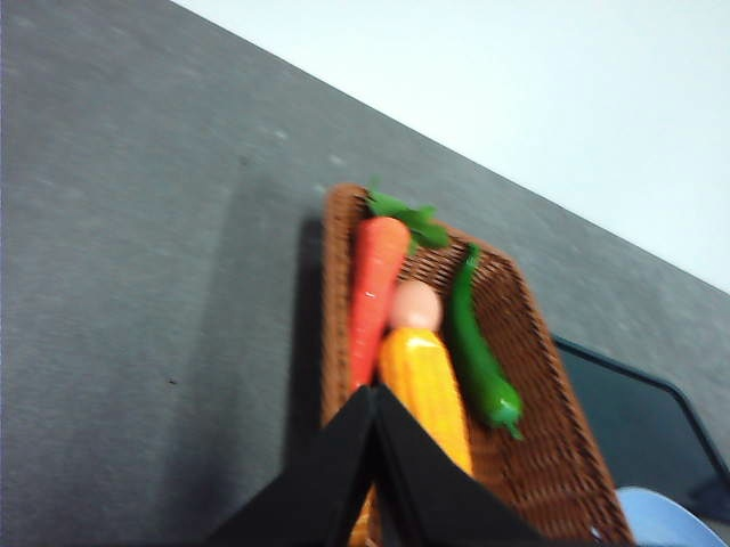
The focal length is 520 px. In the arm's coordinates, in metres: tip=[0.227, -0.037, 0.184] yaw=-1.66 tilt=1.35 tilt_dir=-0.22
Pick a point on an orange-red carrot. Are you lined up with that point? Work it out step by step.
Orange-red carrot: at (375, 292)
Spot straight below the gripper: below the image
Gap right in the image ≈ 0.061 m
Gap up in the image ≈ 0.206 m
Image right, in the arm's axes = (cos(yaw), sin(yaw)) = (cos(-1.66), sin(-1.66)) = (-0.089, -0.996)
Image up, in the arm's axes = (-sin(yaw), cos(yaw)) = (0.996, -0.089)
Move = gap right · image right + gap up · image up = 0.061 · (-0.089, -0.996) + 0.206 · (0.996, -0.089) = (0.200, -0.079) m
New position = tip + move = (0.227, -0.037) + (0.200, -0.079) = (0.427, -0.116) m
Length of the move = √(0.200² + (-0.079)²) = 0.215 m
Lined up (within 0.02 m)? 0.215 ≥ 0.02, so no
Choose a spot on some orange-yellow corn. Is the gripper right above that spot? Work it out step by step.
Orange-yellow corn: at (423, 389)
Spot straight below the gripper: below the image
Gap right in the image ≈ 0.092 m
Gap up in the image ≈ 0.130 m
Image right, in the arm's axes = (cos(yaw), sin(yaw)) = (cos(-1.66), sin(-1.66)) = (-0.089, -0.996)
Image up, in the arm's axes = (-sin(yaw), cos(yaw)) = (0.996, -0.089)
Move = gap right · image right + gap up · image up = 0.092 · (-0.089, -0.996) + 0.130 · (0.996, -0.089) = (0.121, -0.103) m
New position = tip + move = (0.227, -0.037) + (0.121, -0.103) = (0.348, -0.140) m
Length of the move = √(0.121² + (-0.103)²) = 0.159 m
Lined up (within 0.02 m)? 0.159 ≥ 0.02, so no
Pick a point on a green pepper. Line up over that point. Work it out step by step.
Green pepper: at (479, 358)
Spot straight below the gripper: below the image
Gap right in the image ≈ 0.157 m
Gap up in the image ≈ 0.200 m
Image right, in the arm's axes = (cos(yaw), sin(yaw)) = (cos(-1.66), sin(-1.66)) = (-0.089, -0.996)
Image up, in the arm's axes = (-sin(yaw), cos(yaw)) = (0.996, -0.089)
Move = gap right · image right + gap up · image up = 0.157 · (-0.089, -0.996) + 0.200 · (0.996, -0.089) = (0.185, -0.174) m
New position = tip + move = (0.227, -0.037) + (0.185, -0.174) = (0.412, -0.211) m
Length of the move = √(0.185² + (-0.174)²) = 0.254 m
Already lined up (within 0.02 m)? 0.254 ≥ 0.02, so no
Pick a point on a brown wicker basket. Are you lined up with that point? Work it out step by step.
Brown wicker basket: at (537, 377)
Spot straight below the gripper: below the image
Gap right in the image ≈ 0.201 m
Gap up in the image ≈ 0.191 m
Image right, in the arm's axes = (cos(yaw), sin(yaw)) = (cos(-1.66), sin(-1.66)) = (-0.089, -0.996)
Image up, in the arm's axes = (-sin(yaw), cos(yaw)) = (0.996, -0.089)
Move = gap right · image right + gap up · image up = 0.201 · (-0.089, -0.996) + 0.191 · (0.996, -0.089) = (0.172, -0.217) m
New position = tip + move = (0.227, -0.037) + (0.172, -0.217) = (0.399, -0.254) m
Length of the move = √(0.172² + (-0.217)²) = 0.277 m
Lined up (within 0.02 m)? 0.277 ≥ 0.02, so no
